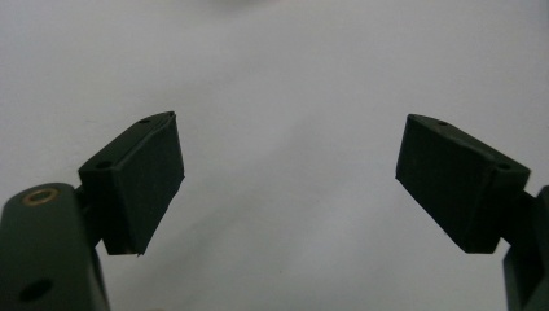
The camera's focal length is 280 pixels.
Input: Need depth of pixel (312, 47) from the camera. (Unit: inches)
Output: 8
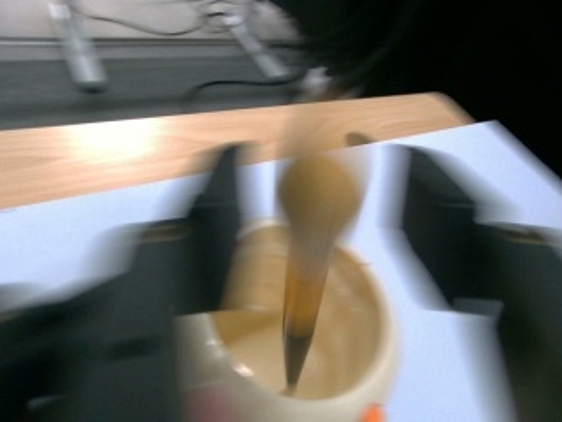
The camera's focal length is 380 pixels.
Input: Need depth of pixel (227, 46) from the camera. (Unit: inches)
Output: 73
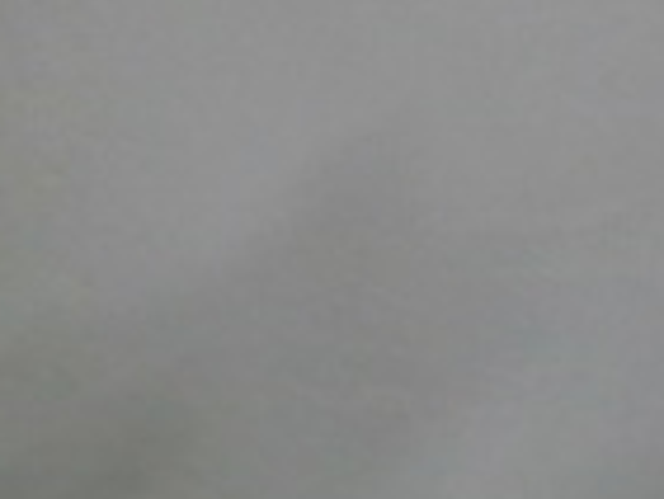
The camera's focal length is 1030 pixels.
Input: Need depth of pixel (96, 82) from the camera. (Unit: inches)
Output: 7
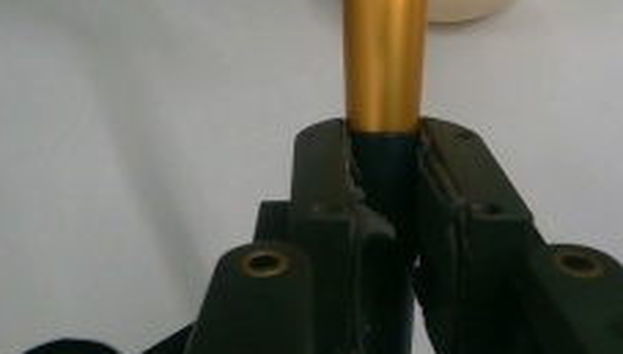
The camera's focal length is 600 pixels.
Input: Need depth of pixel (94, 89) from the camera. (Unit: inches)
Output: 10
